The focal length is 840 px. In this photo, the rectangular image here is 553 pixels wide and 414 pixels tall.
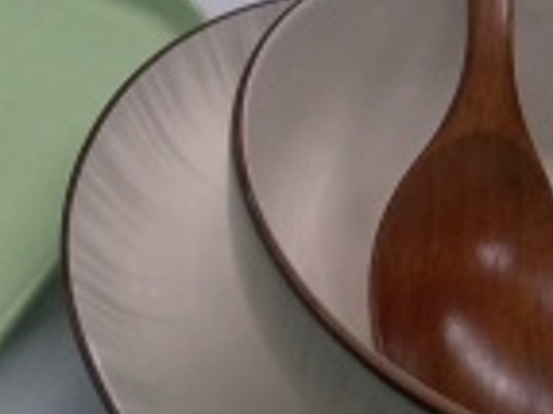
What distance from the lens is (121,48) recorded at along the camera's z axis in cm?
25.7

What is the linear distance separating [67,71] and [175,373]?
110 millimetres

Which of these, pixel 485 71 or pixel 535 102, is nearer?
pixel 485 71

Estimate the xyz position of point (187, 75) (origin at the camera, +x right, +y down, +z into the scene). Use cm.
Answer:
(-2.4, -3.5, 22.1)

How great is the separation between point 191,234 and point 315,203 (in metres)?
0.04

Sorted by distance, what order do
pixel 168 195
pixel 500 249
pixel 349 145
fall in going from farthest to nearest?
pixel 168 195 → pixel 349 145 → pixel 500 249

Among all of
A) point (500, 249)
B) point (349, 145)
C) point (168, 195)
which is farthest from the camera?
point (168, 195)

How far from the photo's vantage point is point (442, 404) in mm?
118

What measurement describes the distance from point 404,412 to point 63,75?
16.4 centimetres

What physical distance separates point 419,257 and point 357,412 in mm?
46

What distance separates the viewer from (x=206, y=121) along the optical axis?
22.6cm

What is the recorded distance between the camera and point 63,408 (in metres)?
0.18

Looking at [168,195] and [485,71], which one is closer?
[485,71]

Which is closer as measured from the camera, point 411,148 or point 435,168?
point 435,168

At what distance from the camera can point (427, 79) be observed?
0.632 ft

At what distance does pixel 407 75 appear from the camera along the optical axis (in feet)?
0.63

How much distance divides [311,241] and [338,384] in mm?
58

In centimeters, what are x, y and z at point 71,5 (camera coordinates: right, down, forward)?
(-6.6, -6.5, 26.6)

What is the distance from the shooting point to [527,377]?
162 mm

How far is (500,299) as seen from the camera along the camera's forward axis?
0.17 metres

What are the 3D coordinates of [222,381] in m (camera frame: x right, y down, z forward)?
(-0.012, 0.039, 0.186)

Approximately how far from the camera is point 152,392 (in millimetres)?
169

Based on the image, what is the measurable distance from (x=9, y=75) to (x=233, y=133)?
0.414ft
